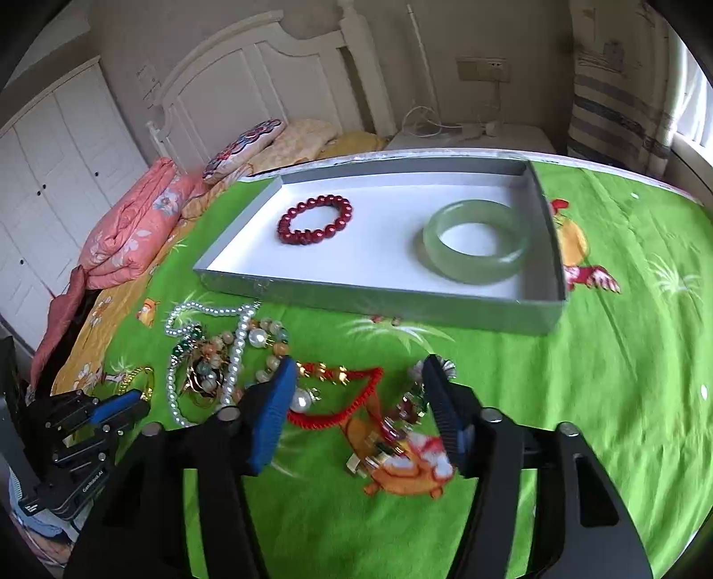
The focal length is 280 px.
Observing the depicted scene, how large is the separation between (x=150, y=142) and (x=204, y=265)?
6.637 feet

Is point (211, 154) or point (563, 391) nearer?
point (563, 391)

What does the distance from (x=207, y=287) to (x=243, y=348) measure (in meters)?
0.098

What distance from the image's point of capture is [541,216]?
0.534 feet

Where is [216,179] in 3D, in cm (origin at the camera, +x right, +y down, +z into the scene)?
(-51.5, -42.0, 84.1)

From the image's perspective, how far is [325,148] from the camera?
0.872 metres

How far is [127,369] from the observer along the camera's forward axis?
0.705 feet

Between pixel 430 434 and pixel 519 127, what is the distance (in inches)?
37.90

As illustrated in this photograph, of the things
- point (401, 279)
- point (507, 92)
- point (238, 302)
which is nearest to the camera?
point (401, 279)

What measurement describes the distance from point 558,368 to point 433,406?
8.2 cm

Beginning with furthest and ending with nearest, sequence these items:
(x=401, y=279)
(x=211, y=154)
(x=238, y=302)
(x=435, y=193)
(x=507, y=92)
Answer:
1. (x=211, y=154)
2. (x=507, y=92)
3. (x=435, y=193)
4. (x=238, y=302)
5. (x=401, y=279)

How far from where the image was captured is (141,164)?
4.868 ft

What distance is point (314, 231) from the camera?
0.778 feet

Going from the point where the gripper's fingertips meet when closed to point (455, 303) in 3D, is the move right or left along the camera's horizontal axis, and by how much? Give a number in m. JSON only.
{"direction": "right", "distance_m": 0.049}

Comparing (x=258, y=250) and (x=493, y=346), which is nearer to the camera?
(x=493, y=346)

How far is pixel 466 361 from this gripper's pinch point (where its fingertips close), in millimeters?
58

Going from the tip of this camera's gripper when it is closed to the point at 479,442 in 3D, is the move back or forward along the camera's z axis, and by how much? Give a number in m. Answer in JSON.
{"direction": "back", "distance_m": 0.063}

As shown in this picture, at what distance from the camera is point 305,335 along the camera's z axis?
18.1cm

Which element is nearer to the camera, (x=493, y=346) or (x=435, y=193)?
(x=493, y=346)

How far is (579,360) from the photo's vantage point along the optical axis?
0.370 ft

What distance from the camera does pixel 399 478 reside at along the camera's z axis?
108 mm

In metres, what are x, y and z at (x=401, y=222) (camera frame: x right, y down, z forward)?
(0.037, -0.062, 0.228)

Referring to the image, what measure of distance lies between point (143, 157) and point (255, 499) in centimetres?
246.3

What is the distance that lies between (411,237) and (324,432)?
0.156 meters

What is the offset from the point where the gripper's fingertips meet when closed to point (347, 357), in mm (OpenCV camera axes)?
(-7, 1, 32)

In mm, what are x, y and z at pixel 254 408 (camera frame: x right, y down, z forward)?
(-33, 36, 78)

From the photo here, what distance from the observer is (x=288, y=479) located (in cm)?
11.9
